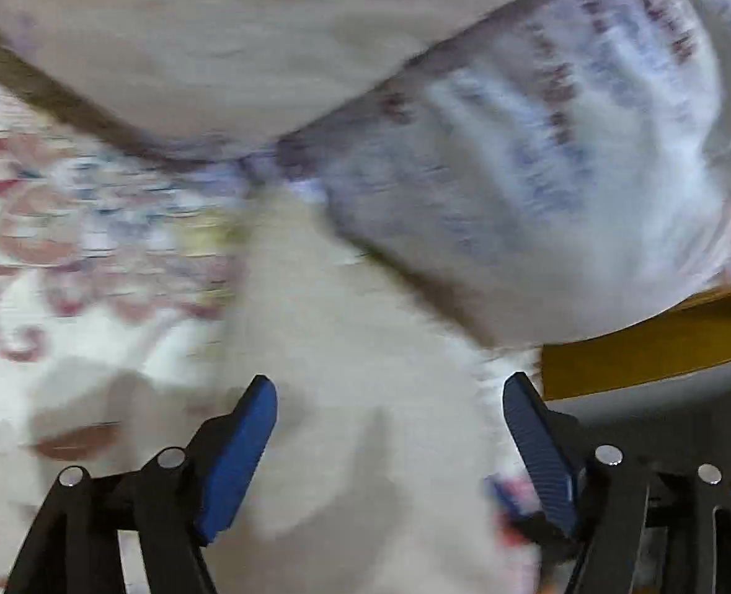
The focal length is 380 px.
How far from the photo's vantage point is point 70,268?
11.9 cm

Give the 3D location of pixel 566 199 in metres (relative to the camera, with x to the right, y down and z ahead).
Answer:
(0.125, -0.060, 0.209)

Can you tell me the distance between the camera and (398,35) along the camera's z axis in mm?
123

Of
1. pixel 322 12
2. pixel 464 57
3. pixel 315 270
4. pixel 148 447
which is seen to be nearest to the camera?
pixel 322 12

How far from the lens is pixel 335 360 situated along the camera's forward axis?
8.96 inches

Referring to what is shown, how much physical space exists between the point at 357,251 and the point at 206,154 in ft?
0.458

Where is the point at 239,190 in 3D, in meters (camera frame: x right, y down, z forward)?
(-0.070, -0.058, 0.197)

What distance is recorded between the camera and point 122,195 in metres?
0.145

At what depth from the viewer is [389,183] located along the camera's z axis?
22.6 cm

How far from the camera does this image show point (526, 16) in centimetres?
13.8

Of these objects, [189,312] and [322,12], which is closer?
[322,12]

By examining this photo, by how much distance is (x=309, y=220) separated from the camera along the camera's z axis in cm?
23.6

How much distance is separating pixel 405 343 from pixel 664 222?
22.5cm

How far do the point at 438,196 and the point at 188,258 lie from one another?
0.490 ft

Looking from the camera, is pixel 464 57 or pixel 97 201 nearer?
pixel 97 201

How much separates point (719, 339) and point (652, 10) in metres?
1.689

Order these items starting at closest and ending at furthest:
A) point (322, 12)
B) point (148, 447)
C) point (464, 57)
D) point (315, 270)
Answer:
point (322, 12), point (148, 447), point (464, 57), point (315, 270)

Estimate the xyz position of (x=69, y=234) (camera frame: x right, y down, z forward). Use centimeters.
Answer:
(-12.3, -2.5, 12.1)

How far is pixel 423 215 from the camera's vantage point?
243 millimetres

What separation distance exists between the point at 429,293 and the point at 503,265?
9.4cm

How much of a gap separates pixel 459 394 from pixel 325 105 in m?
0.279

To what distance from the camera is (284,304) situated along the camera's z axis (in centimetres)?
20.8

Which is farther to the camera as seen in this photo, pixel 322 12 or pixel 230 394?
pixel 230 394
